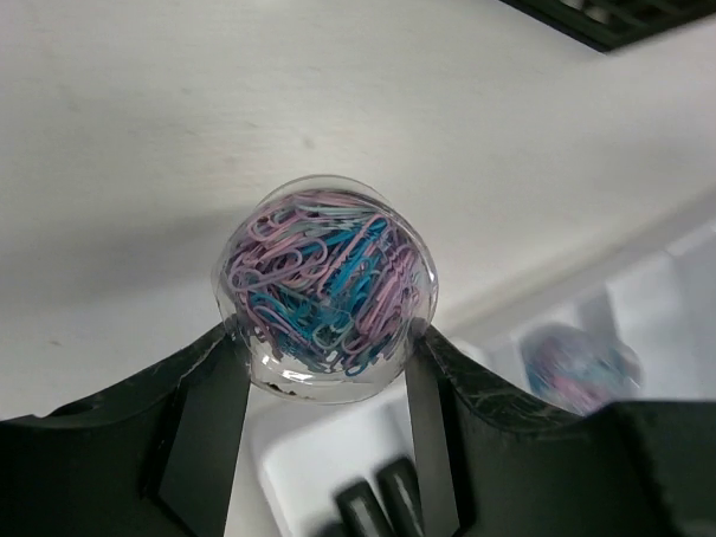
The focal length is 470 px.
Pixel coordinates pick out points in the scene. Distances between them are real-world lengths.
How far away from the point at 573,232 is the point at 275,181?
8.43 inches

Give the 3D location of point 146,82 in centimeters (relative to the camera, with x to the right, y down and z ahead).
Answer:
(-10.7, -9.4, 23.1)

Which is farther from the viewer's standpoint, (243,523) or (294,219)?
(294,219)

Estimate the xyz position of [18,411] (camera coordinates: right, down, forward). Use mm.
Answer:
(-174, 73, 229)

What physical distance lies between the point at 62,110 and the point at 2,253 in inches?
2.96

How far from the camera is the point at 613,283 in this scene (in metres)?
0.330

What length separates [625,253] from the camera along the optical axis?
346mm

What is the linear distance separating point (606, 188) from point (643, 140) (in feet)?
0.156

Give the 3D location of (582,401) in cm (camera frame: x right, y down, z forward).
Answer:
(14.0, 8.3, 29.0)

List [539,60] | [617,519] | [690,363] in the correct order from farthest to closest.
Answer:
[690,363], [539,60], [617,519]

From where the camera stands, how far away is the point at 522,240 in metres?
0.320

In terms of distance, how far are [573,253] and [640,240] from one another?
6.2 centimetres

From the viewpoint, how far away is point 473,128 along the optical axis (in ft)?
0.973

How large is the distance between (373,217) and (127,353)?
177mm

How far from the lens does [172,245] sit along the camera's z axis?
0.245m

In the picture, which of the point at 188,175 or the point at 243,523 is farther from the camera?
the point at 188,175

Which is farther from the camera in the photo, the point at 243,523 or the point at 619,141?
the point at 619,141

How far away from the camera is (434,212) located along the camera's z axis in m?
0.295

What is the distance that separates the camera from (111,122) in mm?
228

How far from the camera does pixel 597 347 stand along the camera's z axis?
29.8 cm

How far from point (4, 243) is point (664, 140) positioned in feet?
1.414

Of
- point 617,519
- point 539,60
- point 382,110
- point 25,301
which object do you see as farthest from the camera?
point 539,60

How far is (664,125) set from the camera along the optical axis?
0.350 metres
